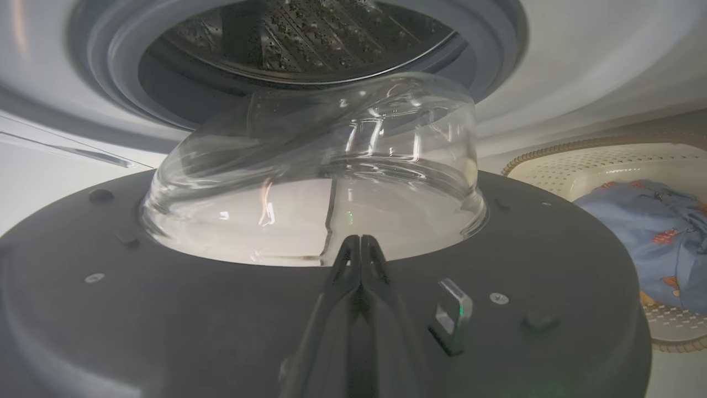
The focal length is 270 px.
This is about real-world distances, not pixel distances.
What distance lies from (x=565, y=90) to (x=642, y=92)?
0.065m

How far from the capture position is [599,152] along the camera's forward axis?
0.364 meters

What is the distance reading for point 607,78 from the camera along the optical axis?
0.233 m

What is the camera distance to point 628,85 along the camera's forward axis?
233 mm

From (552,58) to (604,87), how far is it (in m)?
0.078

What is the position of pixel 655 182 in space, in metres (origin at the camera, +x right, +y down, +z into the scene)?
(0.440, -0.057, 0.374)

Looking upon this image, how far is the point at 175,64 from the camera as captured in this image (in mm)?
222

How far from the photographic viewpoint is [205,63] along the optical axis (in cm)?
24.8

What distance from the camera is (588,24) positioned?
0.173 meters

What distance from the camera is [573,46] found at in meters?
0.199

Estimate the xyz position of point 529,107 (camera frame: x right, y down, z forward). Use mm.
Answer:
(202, -130, 306)

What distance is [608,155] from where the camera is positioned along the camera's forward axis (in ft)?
1.201

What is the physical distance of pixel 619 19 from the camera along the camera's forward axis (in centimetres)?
16.3

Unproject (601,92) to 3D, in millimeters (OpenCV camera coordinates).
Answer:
(242, -126, 254)
